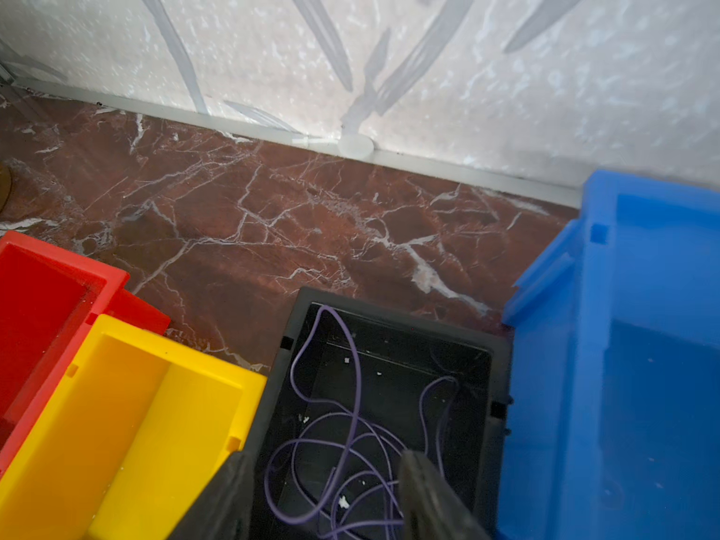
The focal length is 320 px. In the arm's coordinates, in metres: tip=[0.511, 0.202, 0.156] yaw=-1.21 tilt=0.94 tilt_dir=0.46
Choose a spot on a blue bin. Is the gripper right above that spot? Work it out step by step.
Blue bin: at (664, 341)
Going straight down, the gripper lands at: (353, 459)
Offset right in the picture ≈ 0.222 m
Offset up in the picture ≈ 0.071 m
Picture right, in the arm's axes = (cos(yaw), sin(yaw)) = (cos(-1.21), sin(-1.21)) = (0.353, -0.936)
Picture up, in the arm's axes = (-sin(yaw), cos(yaw)) = (0.936, 0.353)
Move = offset right × picture right + offset up × picture up = 0.222 × (0.353, -0.936) + 0.071 × (0.936, 0.353) = (0.145, -0.183) m
New position = tip + move = (0.511, 0.202) + (0.145, -0.183) = (0.656, 0.019) m
Distance to move = √(0.145² + (-0.183)²) = 0.233 m
Lined up (within 0.02 m)? 0.233 ≥ 0.02, so no
